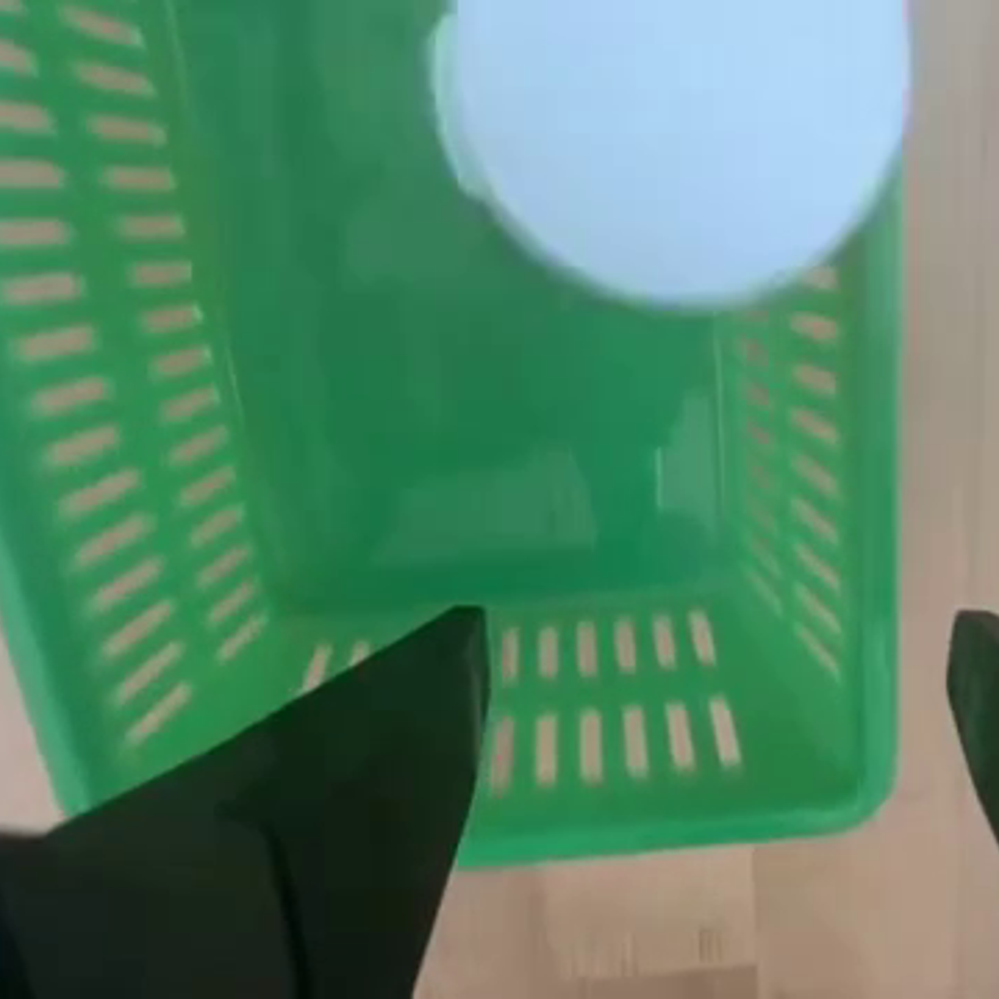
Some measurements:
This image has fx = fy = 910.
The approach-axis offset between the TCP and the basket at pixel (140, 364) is 4.0 centimetres.
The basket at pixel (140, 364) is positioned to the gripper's left.
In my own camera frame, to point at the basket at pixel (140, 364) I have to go up.
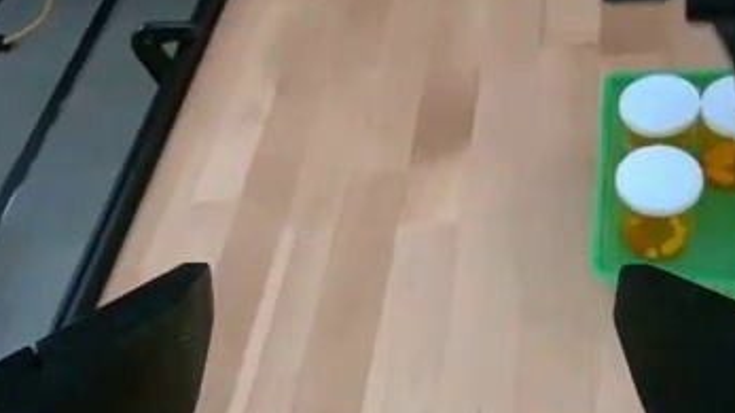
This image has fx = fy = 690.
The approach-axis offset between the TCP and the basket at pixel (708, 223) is 30.5 centimetres.
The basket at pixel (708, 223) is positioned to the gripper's right.
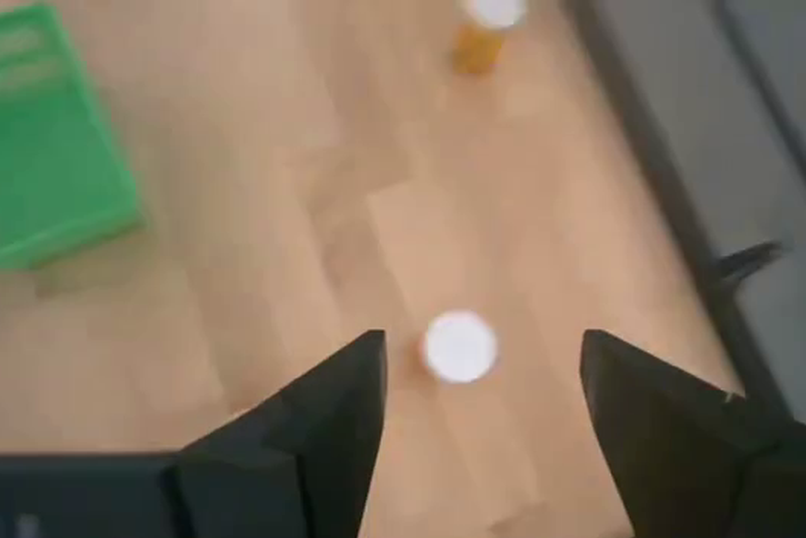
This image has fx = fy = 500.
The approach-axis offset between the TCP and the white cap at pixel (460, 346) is 17.6 centimetres.
